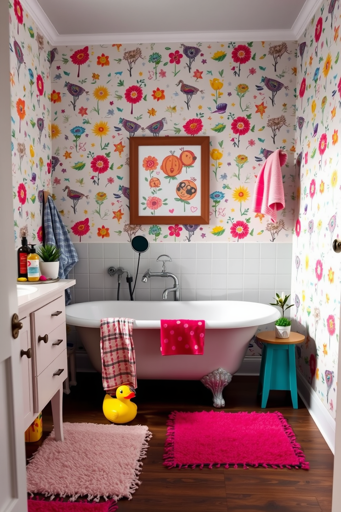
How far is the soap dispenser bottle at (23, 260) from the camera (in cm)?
253.9
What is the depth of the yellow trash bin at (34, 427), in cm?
247.7
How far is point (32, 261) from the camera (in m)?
2.455
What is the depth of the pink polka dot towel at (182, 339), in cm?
278.3
